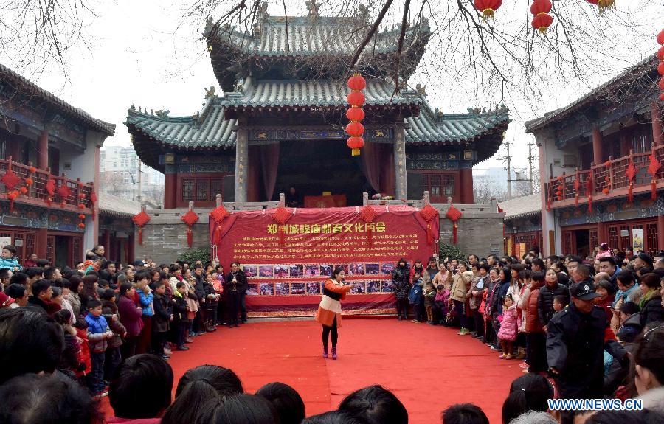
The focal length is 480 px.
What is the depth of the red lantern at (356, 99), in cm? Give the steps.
Edges: (347, 99), (365, 99)
True size ~ 30.4 cm
Size in pixels = 365 - 347 = 18 px
Distance from the camera = focal length * true size / size in pixels = 480 * 30.4 / 18 = 810.7 cm
